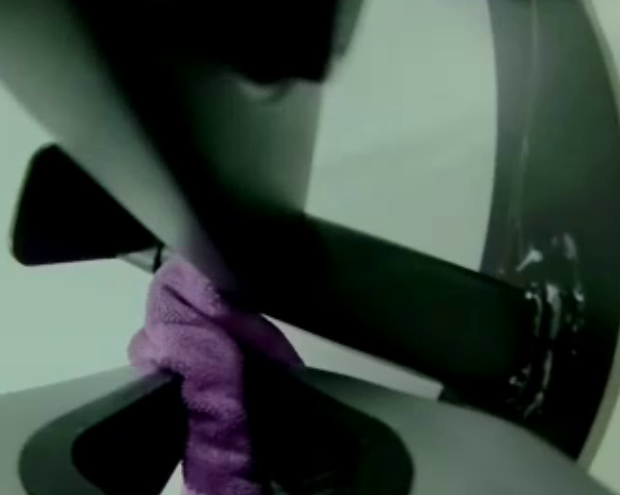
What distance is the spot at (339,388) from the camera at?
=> Roughly 8.0 cm
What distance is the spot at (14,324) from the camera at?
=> Roughly 15.7 cm
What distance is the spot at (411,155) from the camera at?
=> Roughly 18.7 cm
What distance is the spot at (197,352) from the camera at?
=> Roughly 9.2 cm
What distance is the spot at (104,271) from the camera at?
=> Roughly 16.9 cm
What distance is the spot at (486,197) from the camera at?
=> Roughly 18.4 cm
